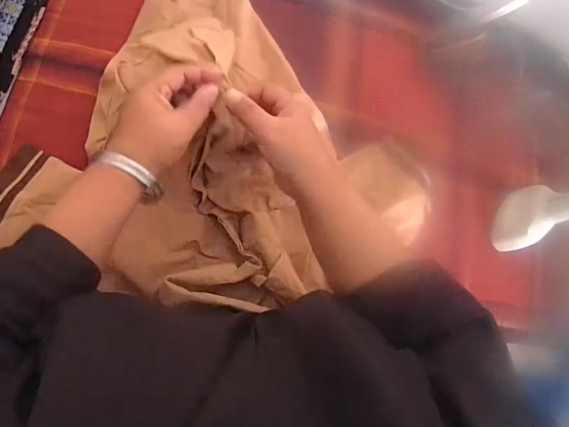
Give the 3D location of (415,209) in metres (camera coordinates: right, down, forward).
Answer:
(0.178, -0.005, 0.567)

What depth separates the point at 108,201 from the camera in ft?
1.097

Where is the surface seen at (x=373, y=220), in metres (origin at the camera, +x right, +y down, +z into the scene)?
(0.085, 0.006, 0.407)

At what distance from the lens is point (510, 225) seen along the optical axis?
1.948 ft

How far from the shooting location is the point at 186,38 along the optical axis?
1.351 feet

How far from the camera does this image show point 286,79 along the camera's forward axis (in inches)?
22.04

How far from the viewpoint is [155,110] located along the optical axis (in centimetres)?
34.5

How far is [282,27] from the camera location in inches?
24.17

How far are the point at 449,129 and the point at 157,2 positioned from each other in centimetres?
47.8

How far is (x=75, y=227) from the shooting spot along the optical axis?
325 mm

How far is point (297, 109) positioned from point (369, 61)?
0.294m

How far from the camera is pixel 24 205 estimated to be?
0.437 meters

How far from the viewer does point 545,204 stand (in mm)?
550

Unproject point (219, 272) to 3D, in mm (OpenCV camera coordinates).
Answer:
(-72, 66, 473)
